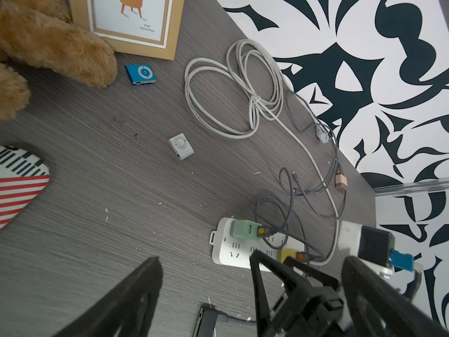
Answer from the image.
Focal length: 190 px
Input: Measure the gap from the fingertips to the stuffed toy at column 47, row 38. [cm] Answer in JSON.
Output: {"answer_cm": 30.5}
